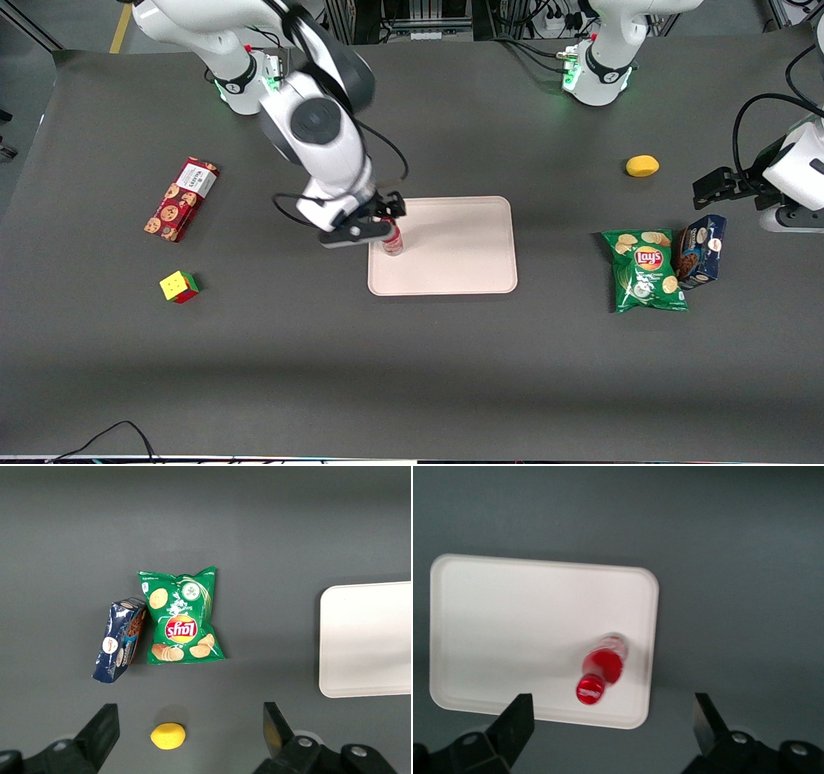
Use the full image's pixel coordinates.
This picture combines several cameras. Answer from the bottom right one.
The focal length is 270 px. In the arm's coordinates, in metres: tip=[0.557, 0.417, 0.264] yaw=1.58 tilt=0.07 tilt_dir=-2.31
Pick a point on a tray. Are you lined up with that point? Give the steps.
Tray: at (504, 627)
Where the gripper would land: (631, 625)
Error right in the picture ≈ -0.204 m
Error up in the picture ≈ 0.000 m
Picture right, in the arm's axes = (cos(yaw), sin(yaw)) = (cos(1.58), sin(1.58)) = (-0.009, 1.000)
Picture up, in the arm's axes = (-sin(yaw), cos(yaw)) = (-1.000, -0.009)
Move = error right * picture right + error up * picture up = -0.204 * (-0.009, 1.000) + 0.000 * (-1.000, -0.009) = (0.002, -0.204) m
New position = tip + move = (0.557, 0.417) + (0.002, -0.204) = (0.559, 0.213) m
Length of the move = sqrt(0.002^2 + (-0.204)^2) = 0.204 m
Lined up (within 0.02 m)? 0.204 >= 0.02, so no
